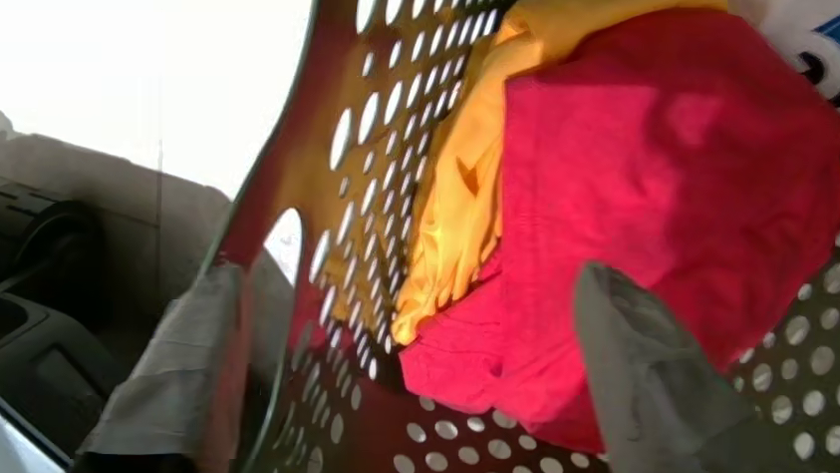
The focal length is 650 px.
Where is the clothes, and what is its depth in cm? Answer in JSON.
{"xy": [616, 198], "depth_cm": 32.8}
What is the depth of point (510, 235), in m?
0.343
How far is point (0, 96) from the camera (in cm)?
52.5
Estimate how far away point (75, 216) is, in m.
0.531
